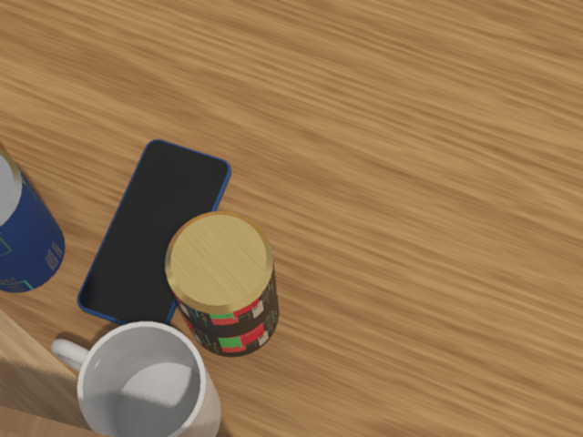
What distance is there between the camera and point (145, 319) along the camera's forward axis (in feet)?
2.231

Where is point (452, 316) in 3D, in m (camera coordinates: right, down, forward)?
(0.116, 0.071, 0.685)

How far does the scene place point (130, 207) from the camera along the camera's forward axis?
2.335 feet

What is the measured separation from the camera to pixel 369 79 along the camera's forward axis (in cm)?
75.7

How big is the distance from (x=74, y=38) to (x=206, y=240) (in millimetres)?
283

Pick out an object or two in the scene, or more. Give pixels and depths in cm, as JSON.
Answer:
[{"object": "can", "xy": [224, 282], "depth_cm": 56.9}]

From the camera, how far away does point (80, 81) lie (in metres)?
0.761

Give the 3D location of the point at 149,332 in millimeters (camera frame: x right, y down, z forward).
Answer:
(-88, 71, 592)

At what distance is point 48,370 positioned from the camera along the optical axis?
2.211 ft

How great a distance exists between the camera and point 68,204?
28.44 inches

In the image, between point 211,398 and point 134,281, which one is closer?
point 211,398

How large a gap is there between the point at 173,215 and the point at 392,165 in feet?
0.560

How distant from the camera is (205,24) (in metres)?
0.779

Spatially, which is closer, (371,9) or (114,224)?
(114,224)

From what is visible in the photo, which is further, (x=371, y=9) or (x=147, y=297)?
(x=371, y=9)

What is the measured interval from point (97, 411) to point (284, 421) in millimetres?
135

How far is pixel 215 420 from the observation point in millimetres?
632

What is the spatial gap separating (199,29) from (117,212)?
173mm
